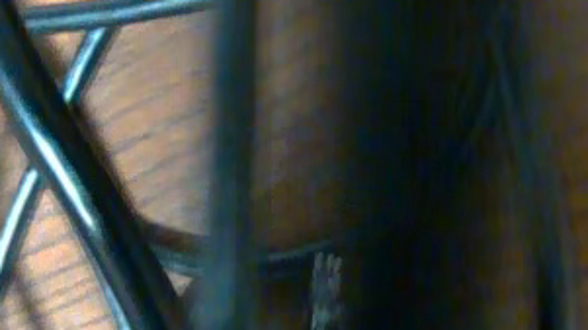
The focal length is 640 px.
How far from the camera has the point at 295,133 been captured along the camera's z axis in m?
0.10

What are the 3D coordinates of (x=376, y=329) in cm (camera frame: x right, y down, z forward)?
(1.2, 2.3, 9.4)

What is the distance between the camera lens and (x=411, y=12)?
8.7cm

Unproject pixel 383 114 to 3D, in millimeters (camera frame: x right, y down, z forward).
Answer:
(13, -7, 90)

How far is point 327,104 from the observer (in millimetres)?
92

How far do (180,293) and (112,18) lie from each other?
4.9 centimetres

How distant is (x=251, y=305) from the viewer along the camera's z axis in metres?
0.10

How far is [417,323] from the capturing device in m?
0.09

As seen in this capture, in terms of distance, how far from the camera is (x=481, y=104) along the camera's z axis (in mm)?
85

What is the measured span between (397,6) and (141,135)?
0.05 meters

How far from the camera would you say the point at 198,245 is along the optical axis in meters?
0.10

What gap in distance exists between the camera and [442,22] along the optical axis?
3.38 inches

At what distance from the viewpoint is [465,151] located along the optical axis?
0.09 meters

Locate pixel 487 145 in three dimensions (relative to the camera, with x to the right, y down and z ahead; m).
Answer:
(0.025, -0.003, 0.085)

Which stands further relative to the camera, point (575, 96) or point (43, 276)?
point (43, 276)

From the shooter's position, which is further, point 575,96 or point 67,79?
point 67,79

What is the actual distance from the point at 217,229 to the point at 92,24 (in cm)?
4.3

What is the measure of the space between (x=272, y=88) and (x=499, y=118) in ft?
0.11

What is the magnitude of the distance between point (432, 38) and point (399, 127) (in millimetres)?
13
